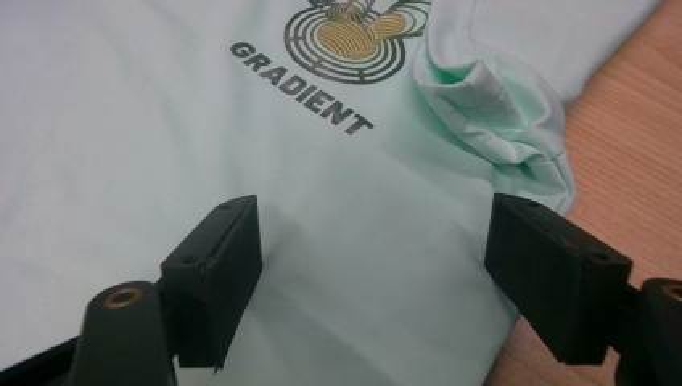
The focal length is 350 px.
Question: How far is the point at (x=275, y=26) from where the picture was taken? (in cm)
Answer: 14.6

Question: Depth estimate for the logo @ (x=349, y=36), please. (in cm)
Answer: 14.1

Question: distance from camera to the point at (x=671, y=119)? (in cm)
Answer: 13.1

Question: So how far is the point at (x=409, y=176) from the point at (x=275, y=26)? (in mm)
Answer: 91

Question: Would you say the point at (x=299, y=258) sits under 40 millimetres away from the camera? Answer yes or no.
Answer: No

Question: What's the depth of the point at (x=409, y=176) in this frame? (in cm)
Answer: 10.2

